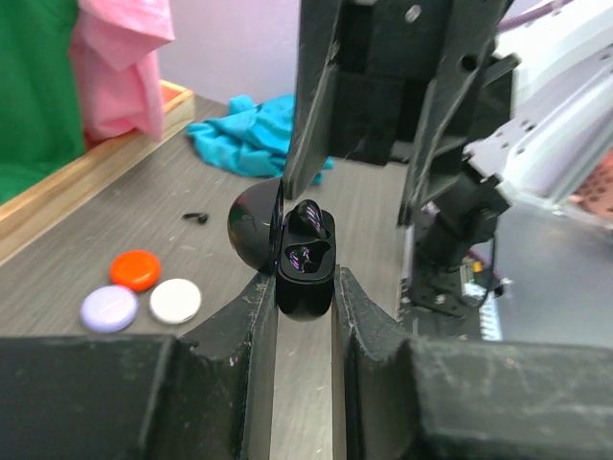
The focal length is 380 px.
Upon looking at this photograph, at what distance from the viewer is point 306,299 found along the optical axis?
124 mm

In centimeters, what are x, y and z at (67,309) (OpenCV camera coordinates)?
(-23.4, 7.6, 36.4)

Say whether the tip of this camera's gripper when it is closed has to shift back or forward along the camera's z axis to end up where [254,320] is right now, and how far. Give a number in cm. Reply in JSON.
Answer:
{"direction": "back", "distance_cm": 5.9}

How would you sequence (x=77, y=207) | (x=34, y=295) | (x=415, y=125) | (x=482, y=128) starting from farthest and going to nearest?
(x=77, y=207) → (x=34, y=295) → (x=482, y=128) → (x=415, y=125)

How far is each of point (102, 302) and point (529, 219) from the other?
0.684 metres

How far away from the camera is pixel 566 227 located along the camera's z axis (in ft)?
2.237

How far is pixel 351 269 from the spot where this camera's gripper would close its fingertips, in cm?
34.7

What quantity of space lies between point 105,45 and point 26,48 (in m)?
0.068

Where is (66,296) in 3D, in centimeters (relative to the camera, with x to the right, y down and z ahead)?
(-24.1, 6.5, 37.3)

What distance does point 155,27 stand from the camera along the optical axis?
1.054 ft

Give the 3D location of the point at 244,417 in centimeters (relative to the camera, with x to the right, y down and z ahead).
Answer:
(-1.2, 3.7, 7.4)

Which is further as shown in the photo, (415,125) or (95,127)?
(95,127)

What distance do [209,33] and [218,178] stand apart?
32.9 cm

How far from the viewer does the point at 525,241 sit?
622 mm

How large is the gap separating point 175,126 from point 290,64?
24.9 cm

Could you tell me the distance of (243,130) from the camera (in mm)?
567

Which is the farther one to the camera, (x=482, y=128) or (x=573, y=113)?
(x=573, y=113)

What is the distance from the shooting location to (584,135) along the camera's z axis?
0.649 meters

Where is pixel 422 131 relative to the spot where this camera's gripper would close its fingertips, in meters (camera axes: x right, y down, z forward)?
(0.052, -0.059, 0.009)

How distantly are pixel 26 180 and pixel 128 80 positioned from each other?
17.9cm

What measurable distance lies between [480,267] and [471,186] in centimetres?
17.4

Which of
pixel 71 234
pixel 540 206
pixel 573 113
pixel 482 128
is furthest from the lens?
pixel 540 206

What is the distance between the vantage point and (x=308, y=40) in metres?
0.181

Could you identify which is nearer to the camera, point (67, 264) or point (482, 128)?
point (482, 128)

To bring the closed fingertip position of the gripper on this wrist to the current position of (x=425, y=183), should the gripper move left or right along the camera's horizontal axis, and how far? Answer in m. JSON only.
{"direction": "right", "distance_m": 0.053}

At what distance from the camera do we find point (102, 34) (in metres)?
0.347

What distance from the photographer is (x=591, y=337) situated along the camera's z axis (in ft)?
1.604
